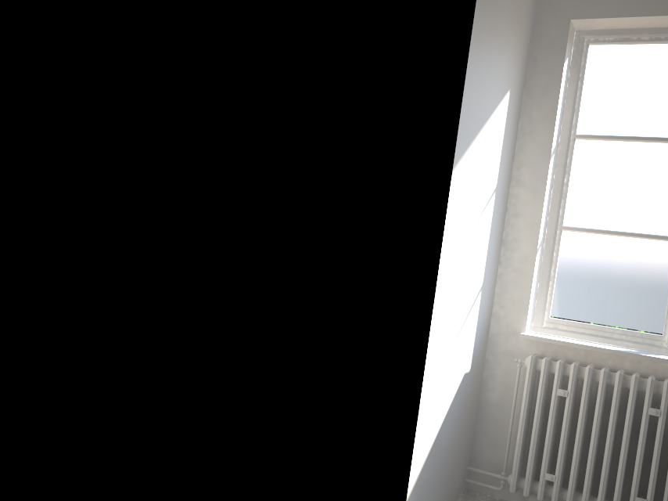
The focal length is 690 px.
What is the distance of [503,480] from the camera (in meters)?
3.35

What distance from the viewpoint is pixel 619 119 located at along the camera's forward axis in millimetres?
3484

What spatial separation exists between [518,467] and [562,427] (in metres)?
0.29

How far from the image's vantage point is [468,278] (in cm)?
307

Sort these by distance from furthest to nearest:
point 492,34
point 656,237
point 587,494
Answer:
point 656,237 > point 587,494 > point 492,34

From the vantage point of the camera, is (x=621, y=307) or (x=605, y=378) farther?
(x=621, y=307)

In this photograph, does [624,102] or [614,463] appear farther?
[624,102]

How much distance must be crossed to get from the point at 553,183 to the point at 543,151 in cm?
21

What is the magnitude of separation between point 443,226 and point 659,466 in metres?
1.88

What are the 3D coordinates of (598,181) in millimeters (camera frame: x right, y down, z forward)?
(1316, -343, 3507)

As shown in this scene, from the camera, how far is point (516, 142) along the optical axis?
3512mm

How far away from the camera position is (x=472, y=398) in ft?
11.1

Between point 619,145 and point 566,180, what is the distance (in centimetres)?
29

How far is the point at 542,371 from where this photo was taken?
3.24 metres

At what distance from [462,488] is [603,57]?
2256 millimetres

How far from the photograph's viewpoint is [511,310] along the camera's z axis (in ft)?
11.4

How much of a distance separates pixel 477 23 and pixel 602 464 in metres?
2.06

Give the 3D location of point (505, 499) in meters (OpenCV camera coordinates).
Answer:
(0.85, 1.23, 3.42)

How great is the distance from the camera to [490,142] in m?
3.11

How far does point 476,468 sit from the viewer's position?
350 cm

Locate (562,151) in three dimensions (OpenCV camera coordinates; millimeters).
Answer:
(1155, -499, 3561)

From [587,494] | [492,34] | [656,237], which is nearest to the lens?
[492,34]
